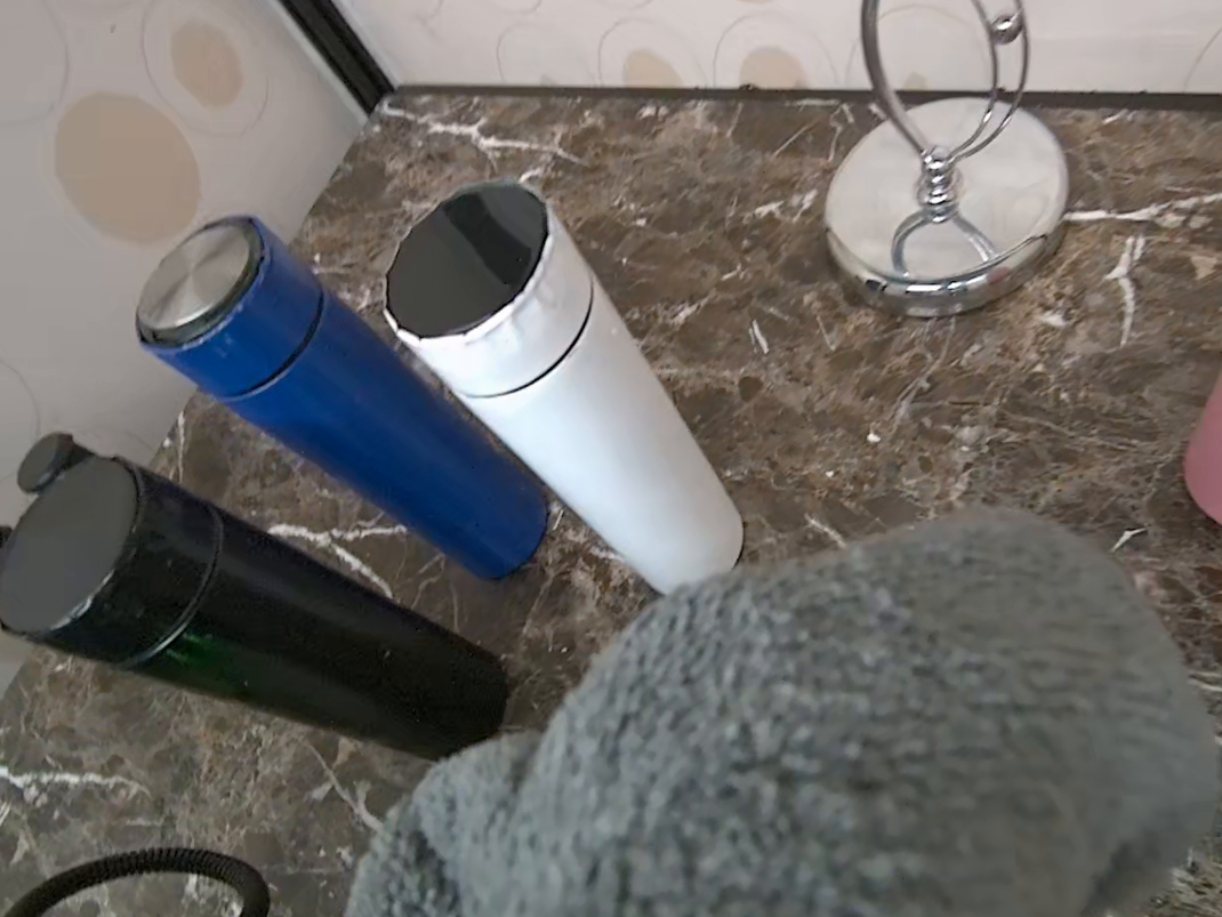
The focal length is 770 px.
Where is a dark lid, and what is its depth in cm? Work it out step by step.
Pixel: (466, 257)
Endpoints: (391, 316), (543, 202)
Span in the image = sqrt((543 - 391)**2 + (316 - 202)**2) = 190 px
Physical span ~ 6.0 cm
Depth = focal length * physical span / span in the image = 770 * 6.0 / 190 = 24.3 cm
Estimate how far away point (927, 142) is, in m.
0.441
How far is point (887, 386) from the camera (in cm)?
44.2
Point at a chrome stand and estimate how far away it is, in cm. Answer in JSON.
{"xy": [939, 228], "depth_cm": 44.9}
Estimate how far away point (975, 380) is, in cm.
42.7
